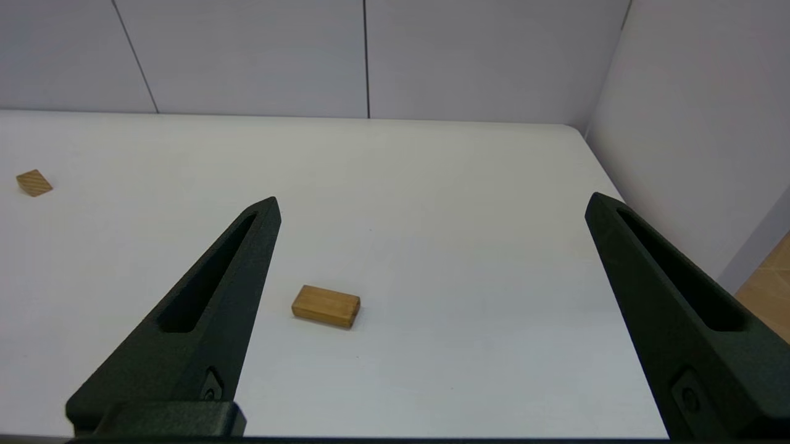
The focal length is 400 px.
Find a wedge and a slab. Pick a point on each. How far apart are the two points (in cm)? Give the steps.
Wedge: pixel (33, 182), depth ~ 50.6 cm
Slab: pixel (326, 306), depth ~ 34.0 cm
Difference in the image plane ~ 42.1 cm
Depth difference = 50.6 - 34.0 = 16.6 cm
Straight-line distance = sqrt(difference in the image plane**2 + depth difference**2) = sqrt(42.1**2 + 16.6**2) = 45.3 cm
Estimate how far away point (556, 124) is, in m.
0.640
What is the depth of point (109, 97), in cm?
67.1
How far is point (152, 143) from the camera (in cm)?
60.5
